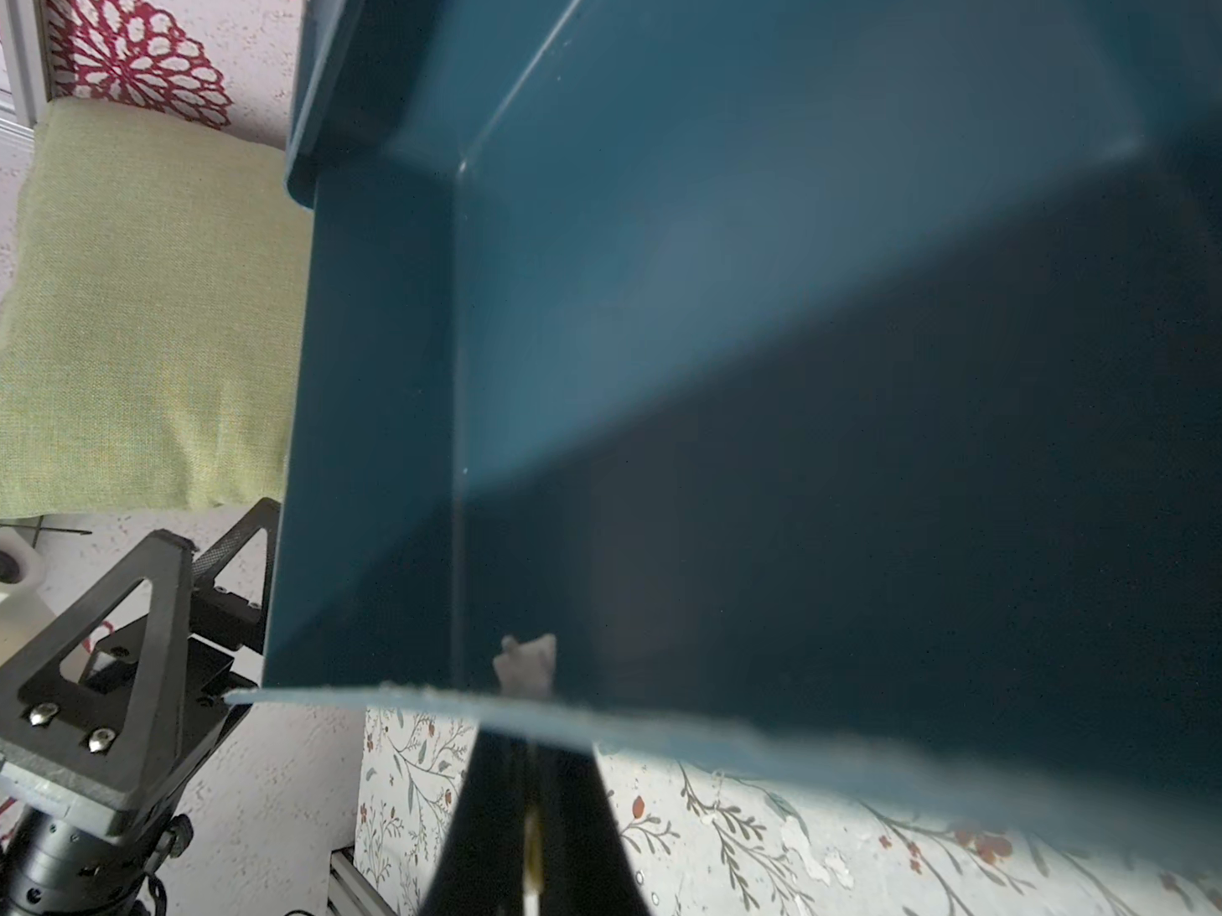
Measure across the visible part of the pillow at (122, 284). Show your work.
Real span ≈ 37.4 cm
Edge pixels: (97, 511), (142, 110)
Apparent span = √((142 - 97)² + (511 - 110)²) = 404 px
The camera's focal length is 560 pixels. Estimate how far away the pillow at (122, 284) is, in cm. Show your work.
Depth = focal length · real span / apparent span = 560 · 37.4 / 404 = 51.8 cm
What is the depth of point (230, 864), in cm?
60.9
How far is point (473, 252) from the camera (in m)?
0.197
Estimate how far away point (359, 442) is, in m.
0.176
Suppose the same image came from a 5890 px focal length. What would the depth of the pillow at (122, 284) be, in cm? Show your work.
Depth = focal length · real span / apparent span = 5890 · 37.4 / 404 = 545.3 cm
